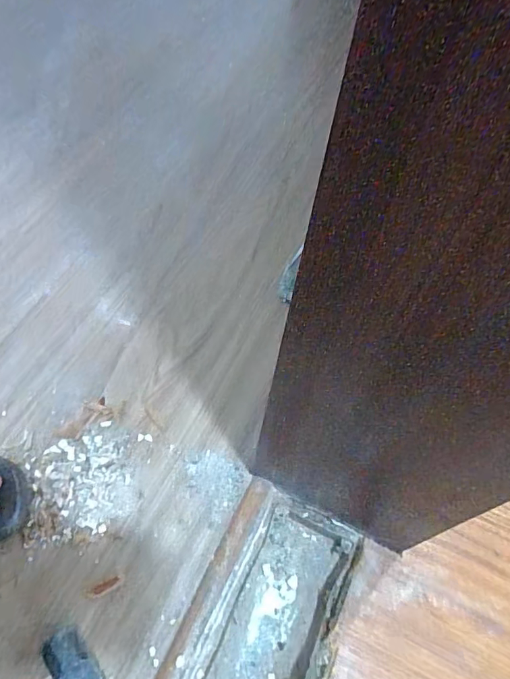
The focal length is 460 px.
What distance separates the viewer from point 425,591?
0.518 meters

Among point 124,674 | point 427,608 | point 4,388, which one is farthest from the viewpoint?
point 4,388

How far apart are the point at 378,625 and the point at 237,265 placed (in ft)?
1.789

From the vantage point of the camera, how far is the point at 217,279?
0.767 m

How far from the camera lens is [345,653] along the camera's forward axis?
48.0 cm

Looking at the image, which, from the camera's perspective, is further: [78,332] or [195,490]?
[78,332]

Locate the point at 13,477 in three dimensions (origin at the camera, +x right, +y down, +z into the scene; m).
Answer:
(-0.301, 0.171, 0.556)

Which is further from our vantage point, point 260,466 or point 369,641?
point 260,466

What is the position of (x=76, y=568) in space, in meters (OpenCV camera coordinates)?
(-0.207, 0.266, 0.515)

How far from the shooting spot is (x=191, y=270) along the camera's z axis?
78.2 centimetres

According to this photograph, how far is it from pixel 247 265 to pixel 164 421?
0.984ft

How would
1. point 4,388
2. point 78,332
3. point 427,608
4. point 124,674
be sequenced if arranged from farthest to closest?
1. point 78,332
2. point 4,388
3. point 427,608
4. point 124,674

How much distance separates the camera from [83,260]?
2.599 ft

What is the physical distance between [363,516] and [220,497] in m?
0.175

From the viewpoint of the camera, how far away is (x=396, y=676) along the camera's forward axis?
0.471m

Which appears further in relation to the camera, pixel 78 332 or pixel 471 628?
pixel 78 332

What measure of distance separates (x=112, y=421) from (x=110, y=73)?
860 mm

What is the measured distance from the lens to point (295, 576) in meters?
0.560

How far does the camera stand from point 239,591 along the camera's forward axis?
52.9cm

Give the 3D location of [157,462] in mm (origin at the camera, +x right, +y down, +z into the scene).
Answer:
(-127, 161, 589)

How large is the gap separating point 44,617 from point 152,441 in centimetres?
22.9

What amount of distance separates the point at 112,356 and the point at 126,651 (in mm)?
377

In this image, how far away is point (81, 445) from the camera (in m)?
0.587
